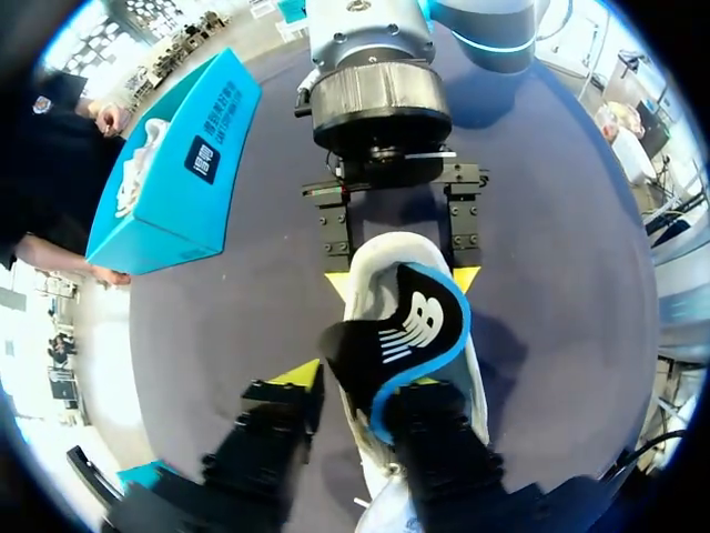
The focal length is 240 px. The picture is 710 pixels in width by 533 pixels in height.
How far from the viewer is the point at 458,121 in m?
0.235

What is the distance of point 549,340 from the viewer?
16.6 cm

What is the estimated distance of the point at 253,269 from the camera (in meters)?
0.258

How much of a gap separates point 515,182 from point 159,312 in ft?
1.801

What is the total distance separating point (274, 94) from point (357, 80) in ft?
1.313

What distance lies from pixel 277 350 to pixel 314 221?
0.144 m

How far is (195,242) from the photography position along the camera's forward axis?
0.231 m

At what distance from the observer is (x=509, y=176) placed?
20.7 centimetres

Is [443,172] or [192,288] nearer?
[443,172]

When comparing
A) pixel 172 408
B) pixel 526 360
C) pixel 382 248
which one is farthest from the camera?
pixel 172 408

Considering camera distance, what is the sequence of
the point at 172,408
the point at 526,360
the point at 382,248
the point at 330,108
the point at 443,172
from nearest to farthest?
the point at 330,108
the point at 382,248
the point at 443,172
the point at 526,360
the point at 172,408

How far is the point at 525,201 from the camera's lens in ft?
0.649

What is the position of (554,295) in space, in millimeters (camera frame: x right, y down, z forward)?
(204, 24, 173)

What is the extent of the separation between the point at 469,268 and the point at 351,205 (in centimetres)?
14.2

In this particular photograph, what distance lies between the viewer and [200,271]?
0.282m

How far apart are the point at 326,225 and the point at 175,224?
17.4 centimetres

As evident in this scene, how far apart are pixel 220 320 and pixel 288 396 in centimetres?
22.9

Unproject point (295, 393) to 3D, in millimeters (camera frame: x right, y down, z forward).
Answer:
(-22, 47, 81)

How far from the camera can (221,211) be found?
10.69 inches

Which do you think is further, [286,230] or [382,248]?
[286,230]

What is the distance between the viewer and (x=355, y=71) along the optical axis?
7.0 centimetres

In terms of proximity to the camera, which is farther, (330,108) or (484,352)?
(484,352)

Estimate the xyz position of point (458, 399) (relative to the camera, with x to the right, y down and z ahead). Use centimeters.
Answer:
(4.2, 5.1, 7.7)
